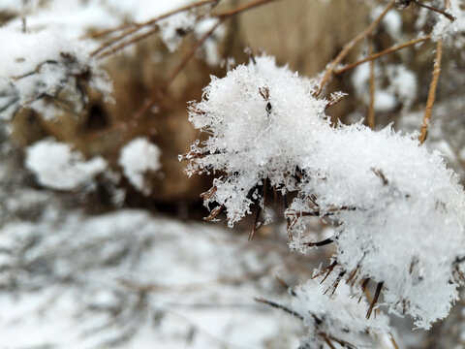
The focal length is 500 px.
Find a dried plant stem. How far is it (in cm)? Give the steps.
Pixel: (431, 92)
Opposite edges: (421, 143), (442, 40)
Size in the image = sqrt((442 - 421)^2 + (143 - 40)^2) = 105 px
True size: about 3.7 cm
Depth = focal length * true size / size in the image = 500 * 3.7 / 105 = 17.6 cm
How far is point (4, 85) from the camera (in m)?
0.22
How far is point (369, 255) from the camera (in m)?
0.15
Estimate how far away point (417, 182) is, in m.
0.15
